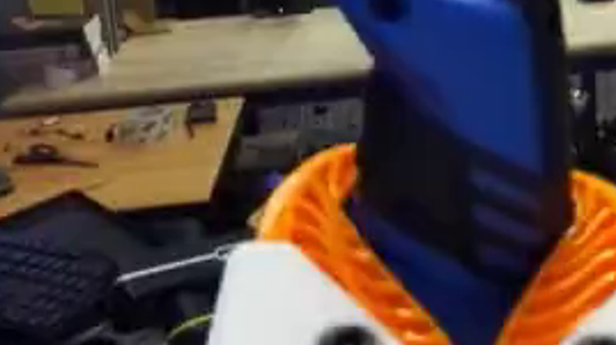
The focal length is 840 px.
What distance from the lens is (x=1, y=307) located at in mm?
861

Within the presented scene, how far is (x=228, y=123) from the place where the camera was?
1.62 metres

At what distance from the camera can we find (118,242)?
104.6 centimetres

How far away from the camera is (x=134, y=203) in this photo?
51.66 inches

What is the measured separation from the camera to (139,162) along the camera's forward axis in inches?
57.98

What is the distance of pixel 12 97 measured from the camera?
6.394ft

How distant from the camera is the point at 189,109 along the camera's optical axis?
1.72 meters

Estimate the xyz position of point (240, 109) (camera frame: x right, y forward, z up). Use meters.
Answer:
(-0.129, 1.709, 0.127)

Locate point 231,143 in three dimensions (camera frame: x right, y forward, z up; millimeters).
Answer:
(-132, 1544, 53)

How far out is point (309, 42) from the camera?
2.16 m

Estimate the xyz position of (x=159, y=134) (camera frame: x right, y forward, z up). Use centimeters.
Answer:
(-26.4, 161.0, 7.2)

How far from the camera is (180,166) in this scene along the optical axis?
1.43 m
